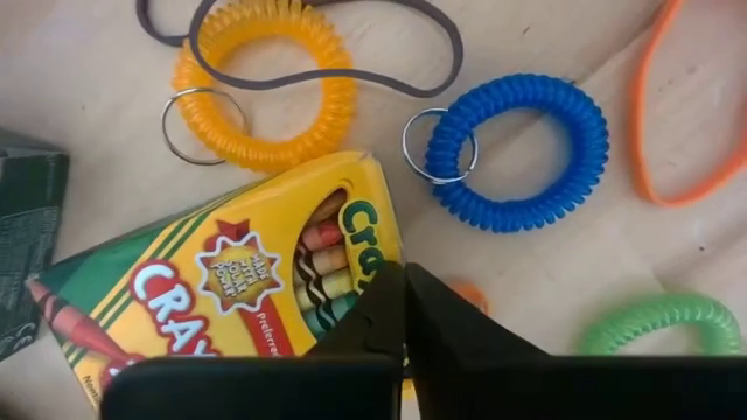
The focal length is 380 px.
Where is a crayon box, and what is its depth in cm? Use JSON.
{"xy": [235, 279], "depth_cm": 8.9}
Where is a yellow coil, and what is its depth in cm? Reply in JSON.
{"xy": [252, 19], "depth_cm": 9.2}
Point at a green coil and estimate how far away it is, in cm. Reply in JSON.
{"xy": [665, 310], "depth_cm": 10.8}
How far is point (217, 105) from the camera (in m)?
0.098
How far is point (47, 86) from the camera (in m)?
0.099
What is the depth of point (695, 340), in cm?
11.0
